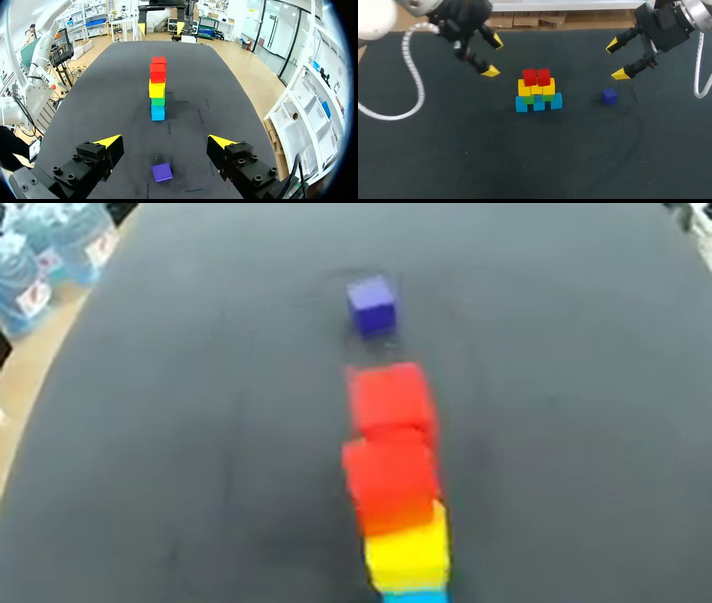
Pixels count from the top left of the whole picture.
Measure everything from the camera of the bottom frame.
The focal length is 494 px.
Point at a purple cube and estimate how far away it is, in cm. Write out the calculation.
Position in the image: (373, 302)
Edges: (366, 278), (380, 335)
Size in the image = √((380 - 366)² + (335 - 278)²) = 59 px
True size ≈ 4.7 cm
Depth = focal length × true size / size in the image = 494 × 4.7 / 59 = 39.4 cm
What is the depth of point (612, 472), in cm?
30.6
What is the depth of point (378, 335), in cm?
38.9
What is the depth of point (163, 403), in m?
0.368
